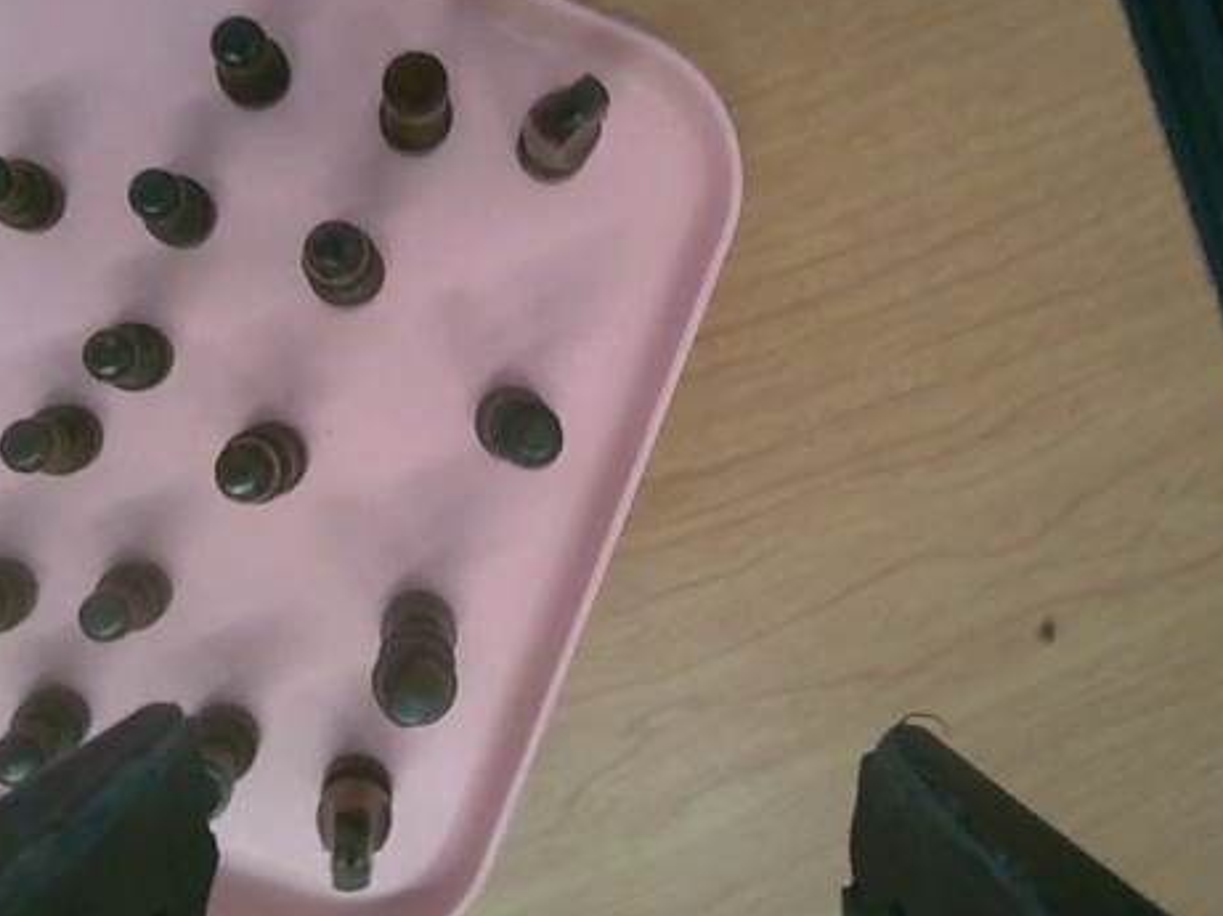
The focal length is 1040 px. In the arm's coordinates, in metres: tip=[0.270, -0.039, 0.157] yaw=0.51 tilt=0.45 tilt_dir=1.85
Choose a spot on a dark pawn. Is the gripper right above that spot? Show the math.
Dark pawn: at (253, 75)
Spot straight below the gripper: (475, 542)
Offset right in the image: about -0.048 m
Offset up in the image: about 0.100 m
Image right, in the arm's axes = (cos(yaw), sin(yaw)) = (cos(0.51), sin(0.51)) = (0.873, 0.488)
Image up, in the arm's axes = (-sin(yaw), cos(yaw)) = (-0.488, 0.873)
Move = offset right * image right + offset up * image up = -0.048 * (0.873, 0.488) + 0.100 * (-0.488, 0.873) = (-0.091, 0.064) m
New position = tip + move = (0.270, -0.039) + (-0.091, 0.064) = (0.179, 0.025) m
Distance to move = sqrt((-0.091)^2 + 0.064^2) = 0.111 m
Lined up (within 0.02 m)? 0.111 >= 0.02, so no
